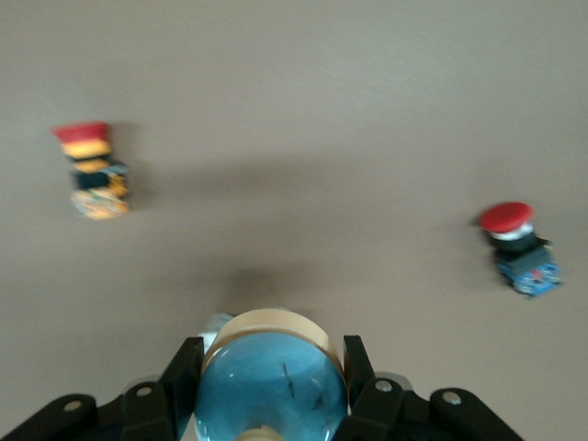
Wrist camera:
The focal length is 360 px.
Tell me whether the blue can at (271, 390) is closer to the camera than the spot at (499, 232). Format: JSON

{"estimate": true}

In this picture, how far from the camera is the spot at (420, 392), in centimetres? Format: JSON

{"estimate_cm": 35.8}

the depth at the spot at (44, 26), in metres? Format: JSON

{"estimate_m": 0.283}

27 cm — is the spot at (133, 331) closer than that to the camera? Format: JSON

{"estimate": false}

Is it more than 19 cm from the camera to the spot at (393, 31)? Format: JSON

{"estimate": true}

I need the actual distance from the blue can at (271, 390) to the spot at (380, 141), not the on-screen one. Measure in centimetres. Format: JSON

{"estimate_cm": 23.2}

